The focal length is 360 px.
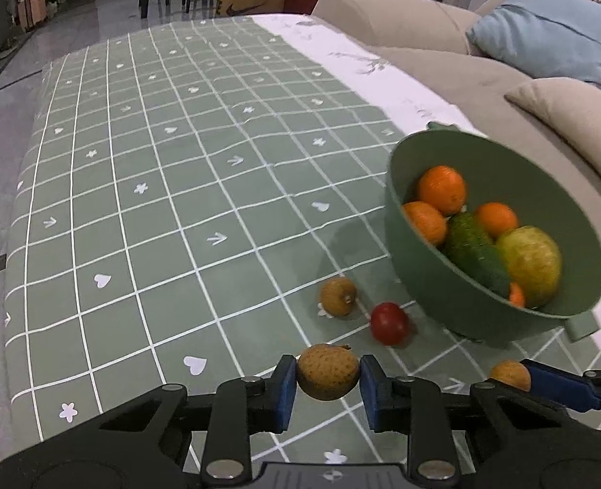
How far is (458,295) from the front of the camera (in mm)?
195

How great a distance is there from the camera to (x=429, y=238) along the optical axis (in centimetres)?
26.9

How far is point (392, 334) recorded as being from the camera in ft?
0.751

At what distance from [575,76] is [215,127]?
89.7 centimetres

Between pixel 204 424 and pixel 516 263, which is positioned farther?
pixel 516 263

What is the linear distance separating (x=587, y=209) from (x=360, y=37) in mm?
651

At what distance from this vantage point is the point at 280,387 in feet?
0.358

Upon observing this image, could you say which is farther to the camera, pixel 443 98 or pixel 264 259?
pixel 443 98

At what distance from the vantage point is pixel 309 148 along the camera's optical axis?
1.263ft

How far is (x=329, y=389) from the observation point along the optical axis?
0.435 ft

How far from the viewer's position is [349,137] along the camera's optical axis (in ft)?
1.343

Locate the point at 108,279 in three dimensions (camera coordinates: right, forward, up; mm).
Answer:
(-152, 255, -24)

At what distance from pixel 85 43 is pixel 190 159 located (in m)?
2.551

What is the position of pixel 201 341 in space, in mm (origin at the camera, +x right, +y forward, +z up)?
(-67, 231, -64)

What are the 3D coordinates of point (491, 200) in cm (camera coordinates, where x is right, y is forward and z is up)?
(18.8, 32.1, 4.7)

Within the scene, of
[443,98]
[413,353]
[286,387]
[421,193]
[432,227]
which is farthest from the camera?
[443,98]

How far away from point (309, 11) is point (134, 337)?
2.311 metres

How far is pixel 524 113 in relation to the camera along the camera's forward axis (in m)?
0.556

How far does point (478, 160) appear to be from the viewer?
1.007 feet

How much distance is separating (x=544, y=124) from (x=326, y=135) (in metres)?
0.459

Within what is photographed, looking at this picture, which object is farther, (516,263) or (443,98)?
(443,98)

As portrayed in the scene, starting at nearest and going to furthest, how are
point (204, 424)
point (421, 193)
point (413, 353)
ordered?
point (204, 424), point (413, 353), point (421, 193)

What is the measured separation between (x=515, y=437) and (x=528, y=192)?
1.005 ft
